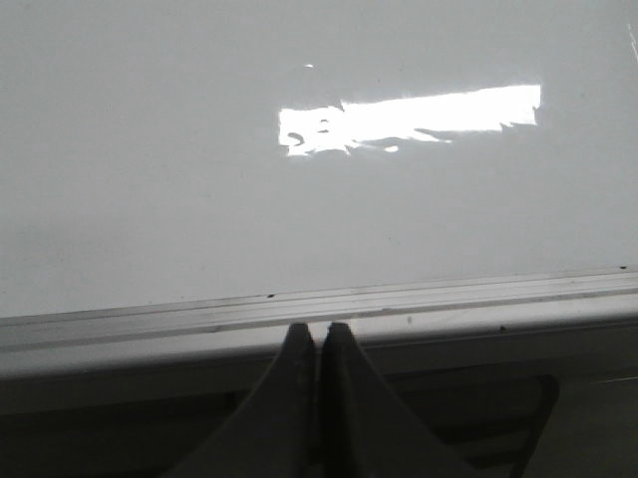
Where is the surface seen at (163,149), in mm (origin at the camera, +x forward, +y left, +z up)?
(198, 62, 28)

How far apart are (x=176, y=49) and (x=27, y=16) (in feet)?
0.216

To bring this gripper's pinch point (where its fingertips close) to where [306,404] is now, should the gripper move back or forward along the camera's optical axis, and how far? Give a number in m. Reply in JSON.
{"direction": "back", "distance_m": 0.035}

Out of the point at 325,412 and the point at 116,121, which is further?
the point at 116,121

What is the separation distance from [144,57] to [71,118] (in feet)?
0.126

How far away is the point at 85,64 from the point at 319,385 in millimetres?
165

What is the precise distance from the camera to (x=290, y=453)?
0.065 metres

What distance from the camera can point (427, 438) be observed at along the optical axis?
0.071 metres

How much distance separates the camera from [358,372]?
0.089m

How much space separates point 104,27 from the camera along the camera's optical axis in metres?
0.204

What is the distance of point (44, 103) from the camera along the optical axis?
7.80 inches

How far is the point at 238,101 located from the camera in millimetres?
201

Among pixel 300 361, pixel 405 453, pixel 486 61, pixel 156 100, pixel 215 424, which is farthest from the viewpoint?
pixel 486 61

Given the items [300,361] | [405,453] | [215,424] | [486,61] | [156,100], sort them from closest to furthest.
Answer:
[405,453], [300,361], [215,424], [156,100], [486,61]

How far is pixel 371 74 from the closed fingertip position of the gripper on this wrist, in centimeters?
13.6

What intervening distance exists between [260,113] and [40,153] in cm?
8.8

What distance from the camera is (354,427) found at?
0.073 m

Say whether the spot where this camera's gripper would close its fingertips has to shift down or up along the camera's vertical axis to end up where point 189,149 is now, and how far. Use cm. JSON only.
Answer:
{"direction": "up", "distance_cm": 6.1}

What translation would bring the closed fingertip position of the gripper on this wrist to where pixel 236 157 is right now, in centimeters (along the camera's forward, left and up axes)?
(7.9, 3.3, 5.7)

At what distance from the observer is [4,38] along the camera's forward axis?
0.206 meters

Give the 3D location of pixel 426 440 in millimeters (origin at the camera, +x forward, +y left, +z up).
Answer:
(70, -15, -31)

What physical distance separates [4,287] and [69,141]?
2.35 inches

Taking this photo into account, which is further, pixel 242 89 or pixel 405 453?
pixel 242 89

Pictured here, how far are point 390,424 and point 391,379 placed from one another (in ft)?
0.369

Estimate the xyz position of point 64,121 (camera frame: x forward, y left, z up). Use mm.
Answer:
(194, 100, 38)

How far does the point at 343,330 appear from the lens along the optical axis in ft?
0.355
